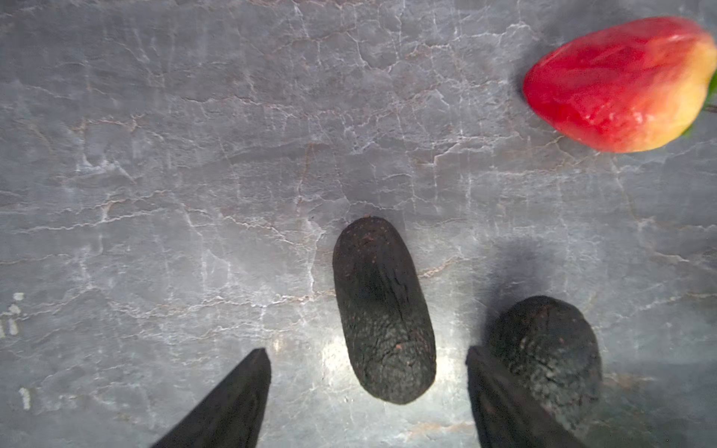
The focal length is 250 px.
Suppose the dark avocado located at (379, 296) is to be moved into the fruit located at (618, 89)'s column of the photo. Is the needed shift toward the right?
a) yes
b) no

a) yes

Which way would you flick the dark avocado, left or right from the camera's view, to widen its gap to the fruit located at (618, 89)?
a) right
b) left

b) left

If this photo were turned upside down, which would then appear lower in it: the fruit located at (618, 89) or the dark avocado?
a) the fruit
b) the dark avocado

a) the fruit

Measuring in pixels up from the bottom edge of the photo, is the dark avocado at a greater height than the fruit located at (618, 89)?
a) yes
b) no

b) no

